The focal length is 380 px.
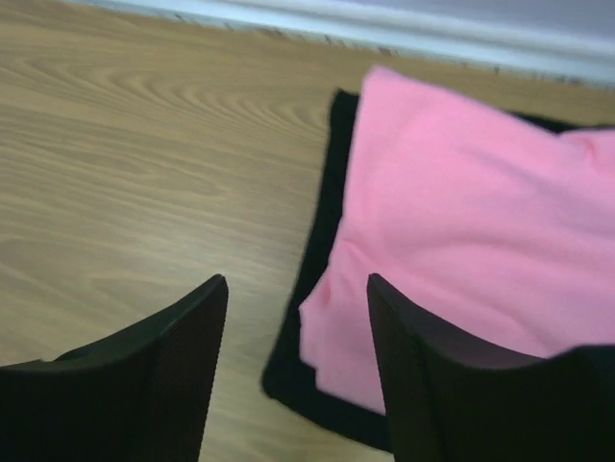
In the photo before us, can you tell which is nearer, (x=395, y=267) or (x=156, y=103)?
(x=395, y=267)

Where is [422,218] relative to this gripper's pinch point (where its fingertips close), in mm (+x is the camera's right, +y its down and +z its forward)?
(67, -27, 59)

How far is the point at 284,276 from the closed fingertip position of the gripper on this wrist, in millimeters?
128

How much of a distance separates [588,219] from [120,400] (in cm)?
22.0

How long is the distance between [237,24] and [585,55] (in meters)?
0.276

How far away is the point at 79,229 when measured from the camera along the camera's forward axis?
12.31 inches

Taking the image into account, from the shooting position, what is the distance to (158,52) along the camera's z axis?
33.0cm

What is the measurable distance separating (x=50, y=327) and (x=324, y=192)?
24.5 centimetres

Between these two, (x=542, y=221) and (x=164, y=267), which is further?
(x=164, y=267)

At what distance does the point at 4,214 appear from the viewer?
0.328 m

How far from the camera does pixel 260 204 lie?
28.9cm

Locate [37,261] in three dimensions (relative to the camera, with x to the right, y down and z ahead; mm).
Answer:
(-227, 23, 314)

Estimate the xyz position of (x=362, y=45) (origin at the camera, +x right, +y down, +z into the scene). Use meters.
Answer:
(0.042, -0.149, 0.300)

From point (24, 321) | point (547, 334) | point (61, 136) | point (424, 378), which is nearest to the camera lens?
point (424, 378)

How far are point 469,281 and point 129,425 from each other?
173mm

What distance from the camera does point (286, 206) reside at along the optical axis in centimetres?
28.5

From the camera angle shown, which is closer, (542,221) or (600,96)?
(542,221)

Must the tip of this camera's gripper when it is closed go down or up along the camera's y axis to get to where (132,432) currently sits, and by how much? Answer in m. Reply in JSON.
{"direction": "down", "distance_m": 0.020}

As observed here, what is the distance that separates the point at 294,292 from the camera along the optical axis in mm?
261

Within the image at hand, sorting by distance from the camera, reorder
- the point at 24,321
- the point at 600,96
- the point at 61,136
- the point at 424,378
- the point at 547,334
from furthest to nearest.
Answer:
the point at 61,136 > the point at 24,321 > the point at 600,96 > the point at 547,334 > the point at 424,378

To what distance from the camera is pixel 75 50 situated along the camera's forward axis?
346mm

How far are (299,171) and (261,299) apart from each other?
3.90 inches

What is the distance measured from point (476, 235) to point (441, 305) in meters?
0.041

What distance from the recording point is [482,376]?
0.052 metres

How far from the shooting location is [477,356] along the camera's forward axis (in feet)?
0.231

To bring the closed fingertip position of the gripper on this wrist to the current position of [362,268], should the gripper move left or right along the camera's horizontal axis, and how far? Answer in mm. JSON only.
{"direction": "right", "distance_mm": 36}

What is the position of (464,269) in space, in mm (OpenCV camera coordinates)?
(82, 19, 199)
